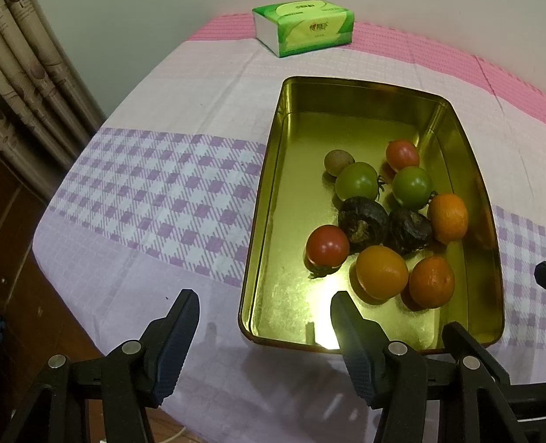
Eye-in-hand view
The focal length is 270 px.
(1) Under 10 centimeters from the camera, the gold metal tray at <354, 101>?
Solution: No
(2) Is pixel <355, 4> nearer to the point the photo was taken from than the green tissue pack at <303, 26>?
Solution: No
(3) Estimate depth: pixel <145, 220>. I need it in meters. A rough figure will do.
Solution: 0.23 meters
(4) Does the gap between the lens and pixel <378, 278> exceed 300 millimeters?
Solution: No
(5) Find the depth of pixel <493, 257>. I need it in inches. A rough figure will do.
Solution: 6 inches
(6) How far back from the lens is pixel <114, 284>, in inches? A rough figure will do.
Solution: 8 inches
